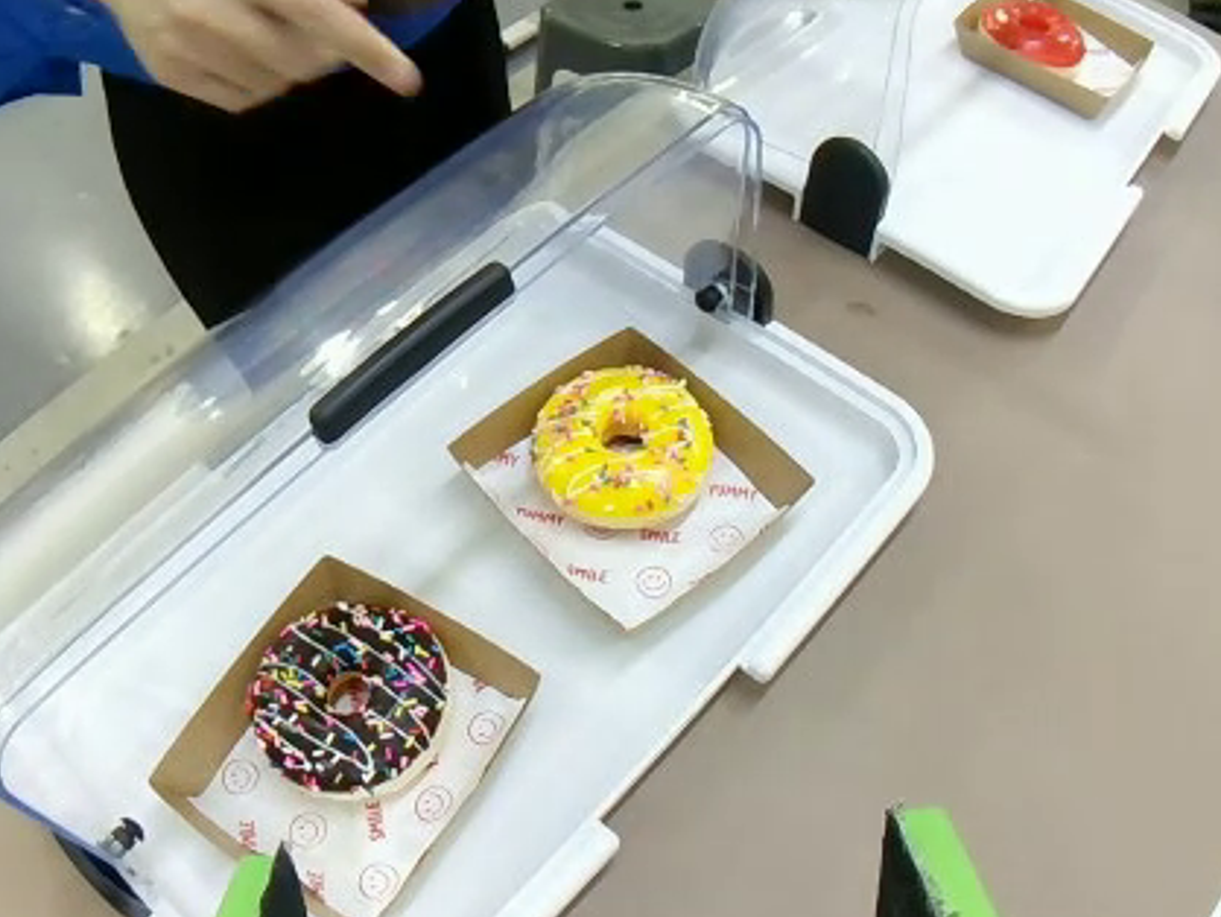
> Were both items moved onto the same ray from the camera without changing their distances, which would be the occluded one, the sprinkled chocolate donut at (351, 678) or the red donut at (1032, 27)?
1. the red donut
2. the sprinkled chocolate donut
1. the red donut
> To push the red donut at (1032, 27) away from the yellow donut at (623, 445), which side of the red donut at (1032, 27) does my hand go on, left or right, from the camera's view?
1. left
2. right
1. left
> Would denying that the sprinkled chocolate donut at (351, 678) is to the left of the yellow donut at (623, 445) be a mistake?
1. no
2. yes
2. yes
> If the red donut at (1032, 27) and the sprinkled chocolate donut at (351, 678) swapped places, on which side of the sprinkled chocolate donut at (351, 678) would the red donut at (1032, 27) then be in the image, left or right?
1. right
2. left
2. left
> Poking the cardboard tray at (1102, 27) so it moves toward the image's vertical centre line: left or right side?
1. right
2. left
1. right
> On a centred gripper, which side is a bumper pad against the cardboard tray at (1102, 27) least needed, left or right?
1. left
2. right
1. left
